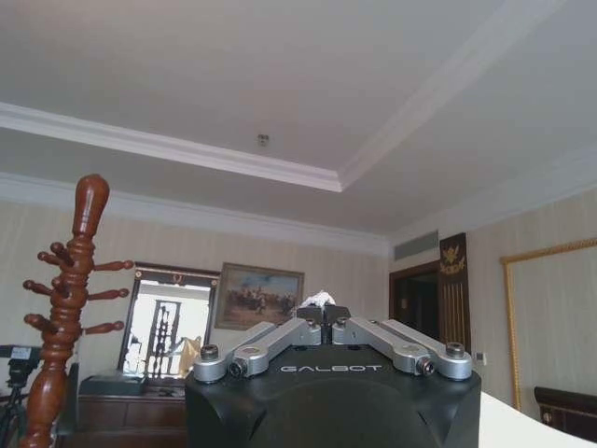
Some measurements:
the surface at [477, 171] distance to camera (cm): 245.7
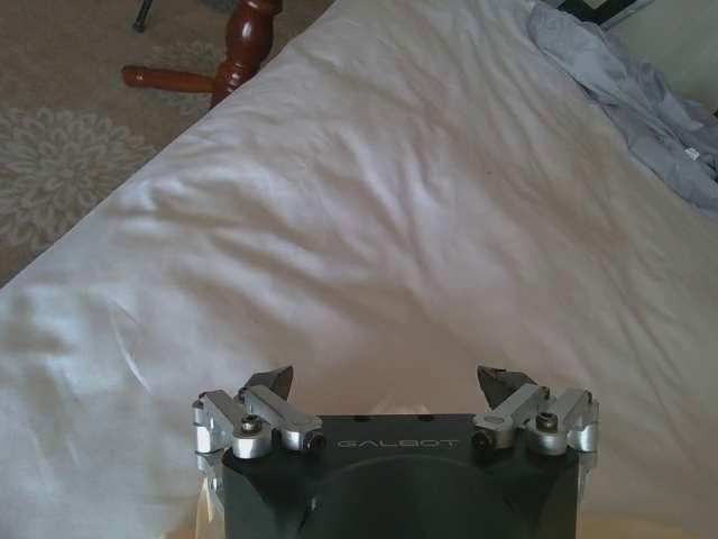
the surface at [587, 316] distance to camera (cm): 45.9
